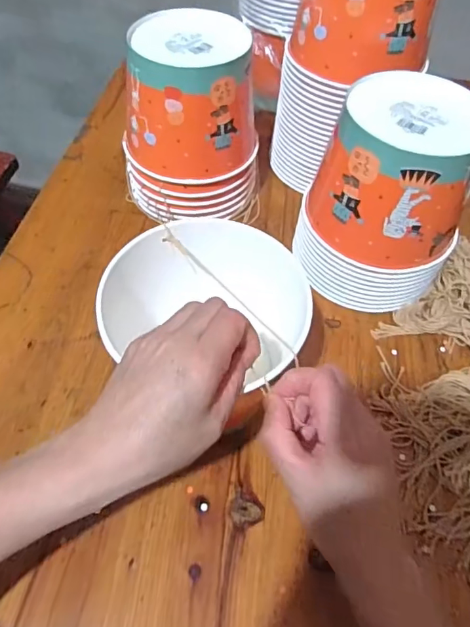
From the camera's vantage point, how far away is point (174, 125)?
0.463 metres

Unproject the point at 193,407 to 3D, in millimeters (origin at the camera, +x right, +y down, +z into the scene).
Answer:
(-25, 50, 285)

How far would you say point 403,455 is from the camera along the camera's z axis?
0.459 m

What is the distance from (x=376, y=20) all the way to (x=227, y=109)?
169 mm

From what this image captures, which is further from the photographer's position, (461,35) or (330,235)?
(461,35)

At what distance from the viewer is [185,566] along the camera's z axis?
408 millimetres

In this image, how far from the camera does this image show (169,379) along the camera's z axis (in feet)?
0.936

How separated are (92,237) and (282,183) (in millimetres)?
264

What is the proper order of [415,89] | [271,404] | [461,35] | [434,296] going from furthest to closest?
[461,35]
[434,296]
[415,89]
[271,404]

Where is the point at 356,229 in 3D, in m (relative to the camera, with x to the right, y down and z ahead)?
(0.116, -0.086, 0.451)

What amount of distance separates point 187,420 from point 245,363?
65mm

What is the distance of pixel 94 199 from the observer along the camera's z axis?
0.599 m

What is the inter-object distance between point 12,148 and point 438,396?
41.57 inches

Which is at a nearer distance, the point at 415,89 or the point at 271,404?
the point at 271,404

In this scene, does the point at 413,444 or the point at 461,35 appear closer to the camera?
the point at 413,444

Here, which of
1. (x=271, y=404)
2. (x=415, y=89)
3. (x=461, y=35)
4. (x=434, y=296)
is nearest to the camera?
(x=271, y=404)

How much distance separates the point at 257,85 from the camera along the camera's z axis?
0.679 m

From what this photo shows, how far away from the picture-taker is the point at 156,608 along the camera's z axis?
15.52 inches

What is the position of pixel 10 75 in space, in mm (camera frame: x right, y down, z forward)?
(-484, -515, 931)

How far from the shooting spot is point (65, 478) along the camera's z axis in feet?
0.897

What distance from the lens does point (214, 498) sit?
0.434 m

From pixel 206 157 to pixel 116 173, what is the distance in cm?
18.5

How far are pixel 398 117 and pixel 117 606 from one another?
0.460 m
